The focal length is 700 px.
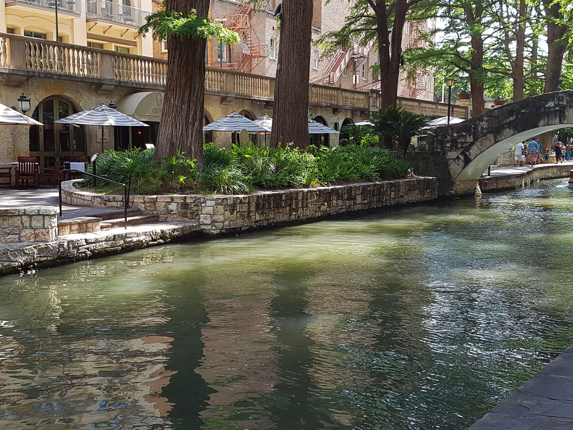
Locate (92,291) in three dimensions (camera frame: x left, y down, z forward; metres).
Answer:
(2.77, 1.09, 10.02)

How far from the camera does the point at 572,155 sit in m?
52.6

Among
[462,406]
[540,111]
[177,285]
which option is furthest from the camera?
[540,111]

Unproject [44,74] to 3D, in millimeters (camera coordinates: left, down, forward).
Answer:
(7659, -4442, 22020)

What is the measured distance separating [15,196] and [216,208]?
19.7 feet

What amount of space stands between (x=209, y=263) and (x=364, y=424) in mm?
6975

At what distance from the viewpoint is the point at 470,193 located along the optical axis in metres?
28.0

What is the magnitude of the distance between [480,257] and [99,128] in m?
16.8

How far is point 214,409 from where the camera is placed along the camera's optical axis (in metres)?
5.71

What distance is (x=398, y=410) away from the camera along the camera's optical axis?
5661mm

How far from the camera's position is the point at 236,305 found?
29.9 ft

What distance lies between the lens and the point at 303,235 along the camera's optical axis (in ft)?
51.5

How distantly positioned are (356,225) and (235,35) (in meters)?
5.66

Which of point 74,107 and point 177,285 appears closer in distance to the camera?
point 177,285

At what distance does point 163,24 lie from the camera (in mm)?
14850

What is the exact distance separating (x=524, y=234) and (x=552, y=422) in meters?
13.5

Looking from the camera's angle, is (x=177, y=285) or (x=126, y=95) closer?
(x=177, y=285)

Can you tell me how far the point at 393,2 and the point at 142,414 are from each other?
26.6 metres

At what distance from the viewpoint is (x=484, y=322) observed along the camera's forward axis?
27.6 ft

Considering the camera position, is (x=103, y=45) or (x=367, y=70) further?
(x=367, y=70)

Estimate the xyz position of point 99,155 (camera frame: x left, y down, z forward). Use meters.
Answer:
(5.74, -1.84, 21.39)

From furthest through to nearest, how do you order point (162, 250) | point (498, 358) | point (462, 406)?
point (162, 250)
point (498, 358)
point (462, 406)

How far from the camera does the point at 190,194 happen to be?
51.0 feet
